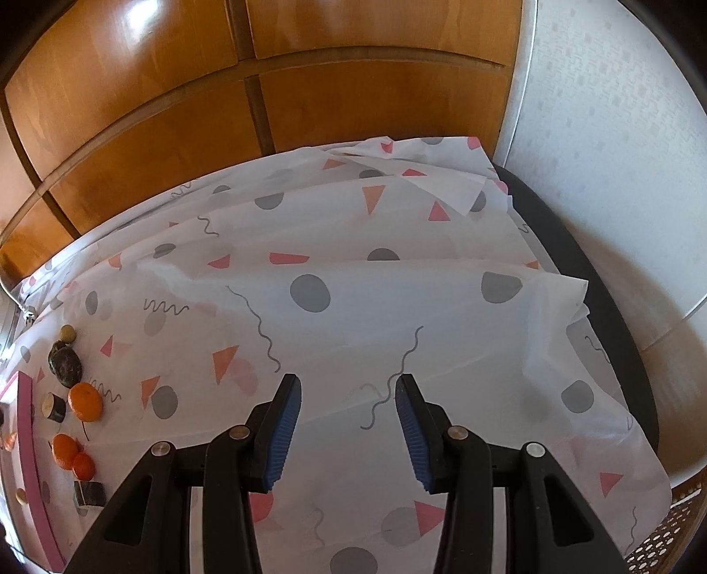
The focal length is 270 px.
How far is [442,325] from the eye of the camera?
0.615 feet

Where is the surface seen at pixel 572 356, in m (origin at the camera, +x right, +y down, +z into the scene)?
(0.211, 0.045, 0.188)

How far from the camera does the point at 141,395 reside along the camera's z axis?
0.618 ft

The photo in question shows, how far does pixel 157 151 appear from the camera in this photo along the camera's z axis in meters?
0.255

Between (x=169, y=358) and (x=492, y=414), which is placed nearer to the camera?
(x=492, y=414)

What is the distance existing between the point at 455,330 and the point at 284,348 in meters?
0.131

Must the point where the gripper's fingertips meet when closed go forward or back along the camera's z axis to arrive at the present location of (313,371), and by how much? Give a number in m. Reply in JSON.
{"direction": "forward", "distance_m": 0.069}

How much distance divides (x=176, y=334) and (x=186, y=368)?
3.9 centimetres

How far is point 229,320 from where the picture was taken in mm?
225

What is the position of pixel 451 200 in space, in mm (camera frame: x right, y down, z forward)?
(110, -114, 258)

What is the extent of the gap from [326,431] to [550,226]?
36.4 centimetres

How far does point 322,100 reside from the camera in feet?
0.902

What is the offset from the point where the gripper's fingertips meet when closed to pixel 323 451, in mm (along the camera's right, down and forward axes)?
(-18, 62, 38)

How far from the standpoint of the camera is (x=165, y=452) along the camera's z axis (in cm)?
6.1

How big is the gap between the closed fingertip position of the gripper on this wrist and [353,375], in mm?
66

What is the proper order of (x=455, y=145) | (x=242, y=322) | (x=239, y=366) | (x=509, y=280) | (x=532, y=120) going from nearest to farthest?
(x=509, y=280), (x=239, y=366), (x=242, y=322), (x=455, y=145), (x=532, y=120)

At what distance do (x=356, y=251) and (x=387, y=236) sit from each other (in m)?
0.036

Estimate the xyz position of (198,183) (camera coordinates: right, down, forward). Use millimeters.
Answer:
(-209, -174, 310)

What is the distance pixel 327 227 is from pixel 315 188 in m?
0.043

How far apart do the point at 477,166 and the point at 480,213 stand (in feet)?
0.197

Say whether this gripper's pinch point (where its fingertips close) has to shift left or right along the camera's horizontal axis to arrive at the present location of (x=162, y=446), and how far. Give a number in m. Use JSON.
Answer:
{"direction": "left", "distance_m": 0.060}

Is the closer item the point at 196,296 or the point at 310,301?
the point at 310,301

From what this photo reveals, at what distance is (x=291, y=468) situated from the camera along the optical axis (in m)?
0.162

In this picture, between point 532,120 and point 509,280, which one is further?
point 532,120

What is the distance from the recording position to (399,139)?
0.348 meters

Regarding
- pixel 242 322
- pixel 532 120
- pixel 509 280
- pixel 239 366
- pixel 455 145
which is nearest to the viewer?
pixel 509 280

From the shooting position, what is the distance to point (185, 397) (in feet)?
0.621
